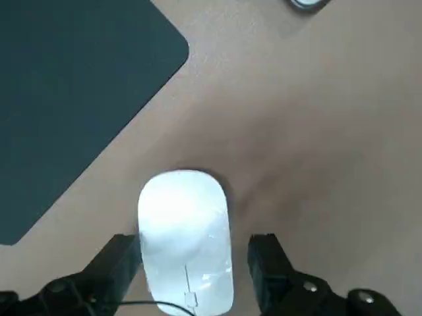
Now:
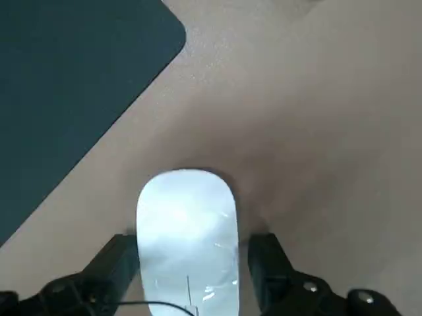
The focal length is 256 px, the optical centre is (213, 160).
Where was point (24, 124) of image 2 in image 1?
[38, 130]
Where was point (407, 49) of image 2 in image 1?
[385, 63]
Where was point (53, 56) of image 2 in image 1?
[66, 67]
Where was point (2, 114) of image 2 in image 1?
[19, 120]
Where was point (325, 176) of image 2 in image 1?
[315, 175]
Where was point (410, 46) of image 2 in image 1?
[388, 60]
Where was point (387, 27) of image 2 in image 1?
[368, 44]
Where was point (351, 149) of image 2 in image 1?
[337, 151]
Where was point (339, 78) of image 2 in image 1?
[326, 88]
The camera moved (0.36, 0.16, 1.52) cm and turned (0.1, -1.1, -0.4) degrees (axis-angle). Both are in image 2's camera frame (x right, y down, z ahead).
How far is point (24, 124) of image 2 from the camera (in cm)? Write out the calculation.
In image 1: (38, 130)
Lens distortion: small
Corrected for the turn = (38, 130) rotated by (-0.1, 1.1, 0.4) degrees = (45, 130)
Parallax in x = 45 − 24 = 21 px
Pixels from centre = 45 − 213 = -168 px
Depth = (focal length × move right − pixels from centre × move ahead) ÷ parallax = (256 × 0.36 − (-168) × 1.52) ÷ 21 = (92.16 − (-255.36)) ÷ 21 = 347.52 ÷ 21 = 16.5 cm
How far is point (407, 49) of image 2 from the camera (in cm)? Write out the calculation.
In image 1: (385, 63)
Lens distortion: small
Corrected for the turn = (385, 63) rotated by (-0.1, 1.1, 0.4) degrees = (393, 63)
Parallax in x = 393 − 407 = -14 px
Pixels from centre = 393 − 213 = 180 px
Depth = (focal length × move right − pixels from centre × move ahead) ÷ parallax = (256 × 0.36 − 180 × 1.52) ÷ (-14) = (92.16 − 273.6) ÷ (-14) = -181.44 ÷ (-14) = 13.0 cm
